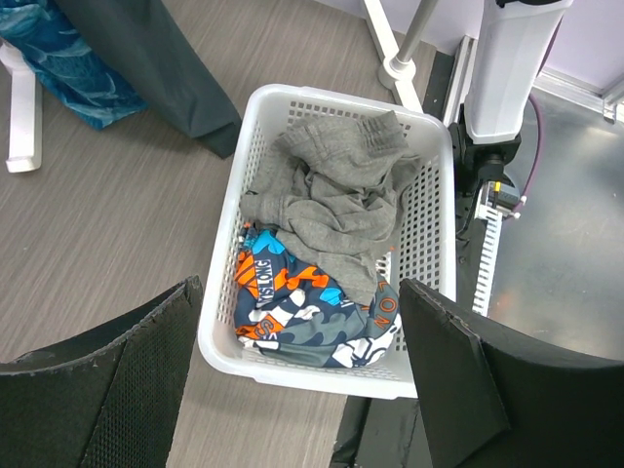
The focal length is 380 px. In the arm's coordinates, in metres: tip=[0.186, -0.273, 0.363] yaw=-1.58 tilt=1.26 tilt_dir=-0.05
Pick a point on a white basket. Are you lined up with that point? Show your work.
White basket: at (423, 257)
Spot straight below the gripper: (275, 348)
Gap right in the image ≈ 0.180 m
Gap up in the image ≈ 0.111 m
Image right, in the arm's axes = (cos(yaw), sin(yaw)) = (cos(-1.58), sin(-1.58)) = (-0.009, -1.000)
Image up, in the arm's axes = (-sin(yaw), cos(yaw)) = (1.000, -0.009)
Move = gap right × image right + gap up × image up = 0.180 × (-0.009, -1.000) + 0.111 × (1.000, -0.009) = (0.109, -0.181) m
New position = tip + move = (0.186, -0.273) + (0.109, -0.181) = (0.295, -0.454) m
Distance to move = √(0.109² + (-0.181)²) = 0.211 m
Lined up (within 0.02 m)? 0.211 ≥ 0.02, so no
